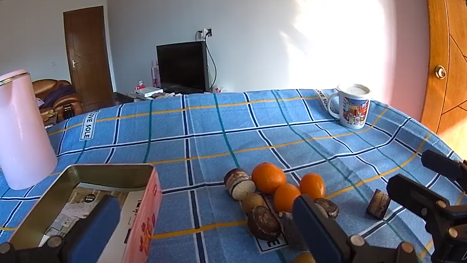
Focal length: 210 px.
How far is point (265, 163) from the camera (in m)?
0.266
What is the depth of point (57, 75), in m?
3.147
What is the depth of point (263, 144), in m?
0.386
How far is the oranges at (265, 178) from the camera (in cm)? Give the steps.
Physical span ≈ 3.8 cm
Edge pixels: (256, 187), (278, 167)
Span in pixels = √((278 − 256)² + (187 − 167)²) = 30 px
Distance = focal length × physical span / span in pixels = 210 × 3.8 / 30 = 26.6 cm
